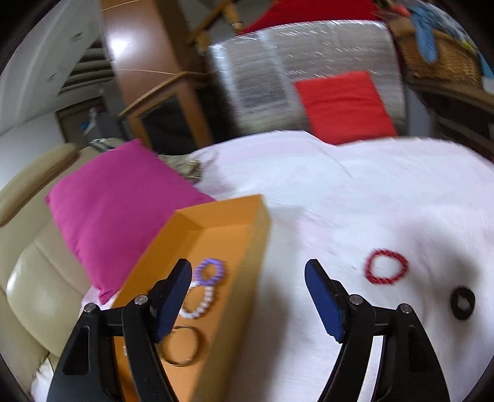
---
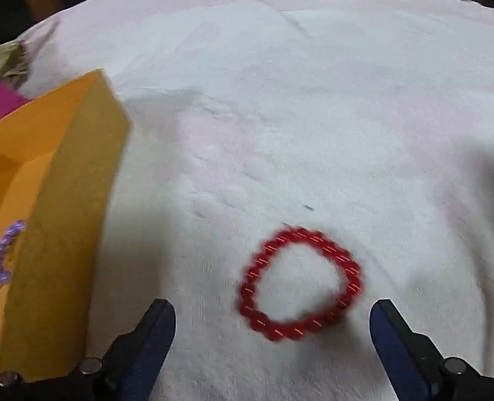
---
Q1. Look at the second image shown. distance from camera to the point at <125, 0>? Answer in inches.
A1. Approx. 16.7 in

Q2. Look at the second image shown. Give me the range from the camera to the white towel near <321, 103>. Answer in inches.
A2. Approx. 9.1 in

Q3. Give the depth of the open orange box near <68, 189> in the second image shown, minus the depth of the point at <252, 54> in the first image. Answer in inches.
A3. -21.5 in

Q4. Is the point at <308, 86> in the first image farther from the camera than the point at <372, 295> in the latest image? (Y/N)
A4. Y

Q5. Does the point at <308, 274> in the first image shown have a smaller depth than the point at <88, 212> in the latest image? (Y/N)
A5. Y

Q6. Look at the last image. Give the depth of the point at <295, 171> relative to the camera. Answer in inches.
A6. Approx. 7.8 in

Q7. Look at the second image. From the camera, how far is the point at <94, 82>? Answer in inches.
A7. Approx. 7.8 in

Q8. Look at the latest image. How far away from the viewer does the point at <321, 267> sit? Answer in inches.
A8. Approx. 6.1 in

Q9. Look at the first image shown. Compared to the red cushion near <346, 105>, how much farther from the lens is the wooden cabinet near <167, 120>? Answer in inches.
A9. Approx. 6.3 in

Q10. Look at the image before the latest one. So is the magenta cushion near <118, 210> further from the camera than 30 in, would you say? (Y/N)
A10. N

